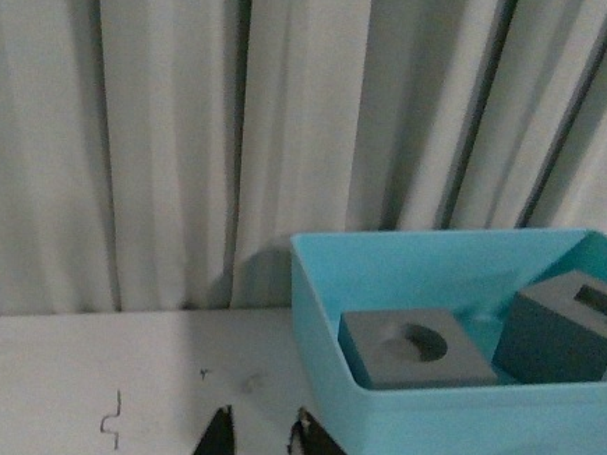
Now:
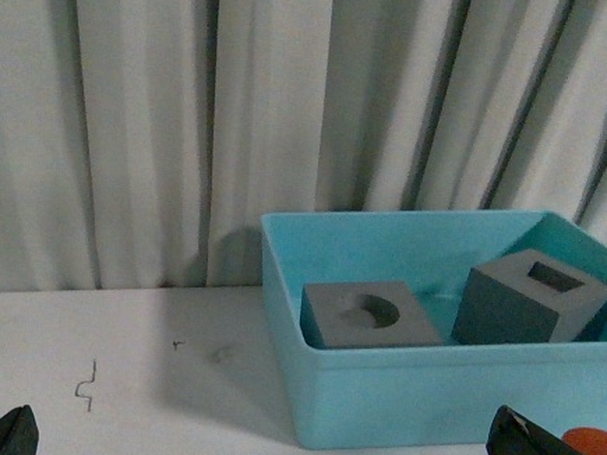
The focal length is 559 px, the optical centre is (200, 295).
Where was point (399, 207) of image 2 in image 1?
[434, 224]
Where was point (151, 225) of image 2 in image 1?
[174, 245]
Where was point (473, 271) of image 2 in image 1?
[519, 296]
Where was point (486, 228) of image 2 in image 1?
[527, 247]
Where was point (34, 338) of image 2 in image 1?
[53, 366]
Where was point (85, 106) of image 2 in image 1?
[108, 123]
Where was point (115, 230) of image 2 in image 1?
[136, 251]
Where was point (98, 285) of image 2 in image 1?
[118, 307]
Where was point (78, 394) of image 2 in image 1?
[104, 429]
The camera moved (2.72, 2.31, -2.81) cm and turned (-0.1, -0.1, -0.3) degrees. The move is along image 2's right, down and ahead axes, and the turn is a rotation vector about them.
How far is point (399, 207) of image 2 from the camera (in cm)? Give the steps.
In image 1: (434, 224)
Lens distortion: small
Corrected for the turn = (434, 224) rotated by (0.1, 0.1, 0.3) degrees = (436, 224)
Shift in x = 436 - 399 = 37 px
Pixels from centre = 436 - 200 = 236 px
Depth = (focal length · move right - pixels from centre · move ahead) / shift = (559 · 2.72 - 236 · (-2.81)) / 37 = (1520.48 - (-663.16)) / 37 = 2183.64 / 37 = 59.0 cm
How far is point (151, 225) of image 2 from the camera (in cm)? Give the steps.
In image 1: (174, 245)
Lens distortion: small
Corrected for the turn = (174, 245) rotated by (0.1, 0.1, 0.3) degrees = (175, 244)
Shift in x = 175 - 151 = 24 px
Pixels from centre = 175 - 200 = -25 px
Depth = (focal length · move right - pixels from centre · move ahead) / shift = (559 · 2.72 - (-25) · (-2.81)) / 24 = (1520.48 - 70.25) / 24 = 1450.23 / 24 = 60.4 cm
